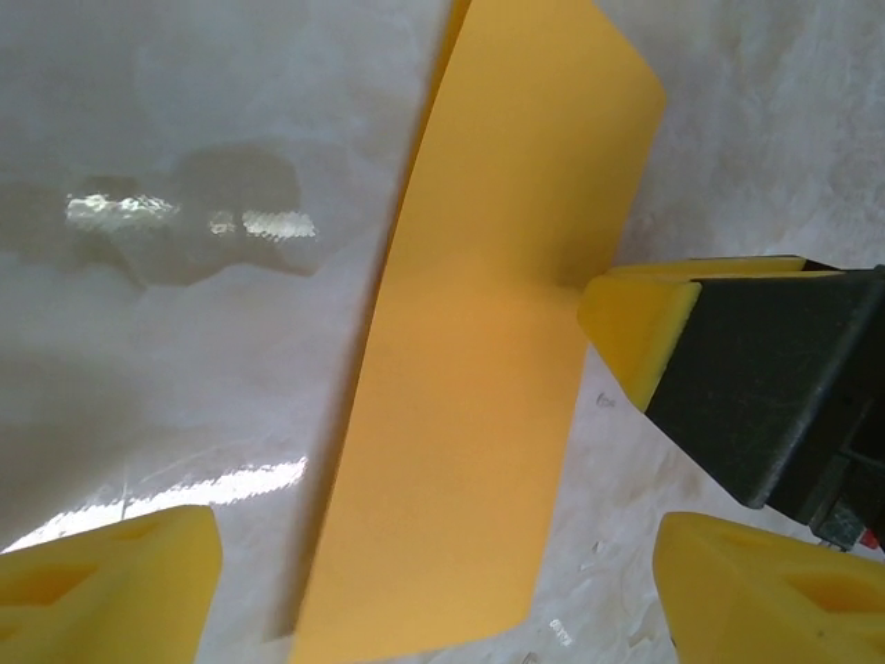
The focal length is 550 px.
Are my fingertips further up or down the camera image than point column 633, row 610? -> In the camera image, the fingertips appear further up.
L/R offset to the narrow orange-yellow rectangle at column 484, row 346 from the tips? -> Close to 1.4 centimetres right.
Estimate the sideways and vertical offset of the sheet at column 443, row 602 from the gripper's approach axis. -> It's 0.2 centimetres right and 8.5 centimetres down in the gripper's frame.
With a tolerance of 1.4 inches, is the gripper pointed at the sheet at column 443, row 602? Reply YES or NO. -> NO
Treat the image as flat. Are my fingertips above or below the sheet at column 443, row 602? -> In the image, the fingertips are above the sheet at column 443, row 602.
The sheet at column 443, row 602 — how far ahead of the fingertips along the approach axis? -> It's 5.3 centimetres.
